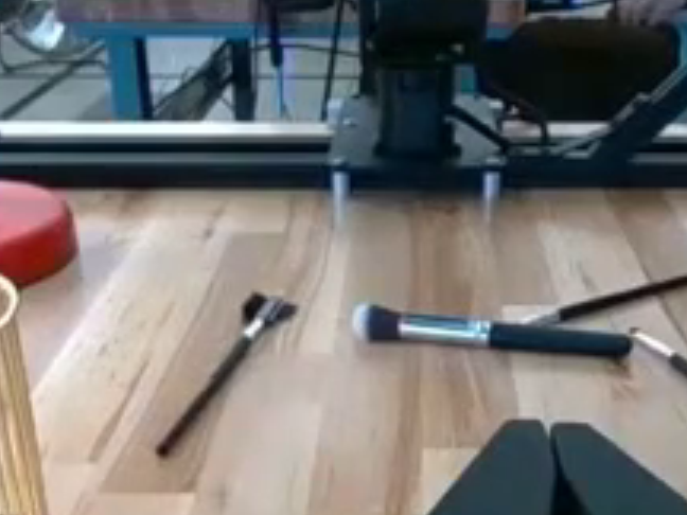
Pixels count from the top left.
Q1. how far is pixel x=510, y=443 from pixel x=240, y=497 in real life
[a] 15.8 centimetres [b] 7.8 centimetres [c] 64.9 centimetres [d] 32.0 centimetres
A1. d

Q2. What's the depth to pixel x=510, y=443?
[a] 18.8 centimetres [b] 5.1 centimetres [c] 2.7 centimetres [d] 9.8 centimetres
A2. d

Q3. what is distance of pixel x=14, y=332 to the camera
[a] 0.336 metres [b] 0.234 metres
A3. a

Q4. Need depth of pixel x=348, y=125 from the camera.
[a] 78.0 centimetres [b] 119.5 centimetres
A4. a

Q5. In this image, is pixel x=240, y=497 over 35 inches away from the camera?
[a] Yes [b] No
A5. b

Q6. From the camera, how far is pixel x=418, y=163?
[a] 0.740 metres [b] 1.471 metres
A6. a

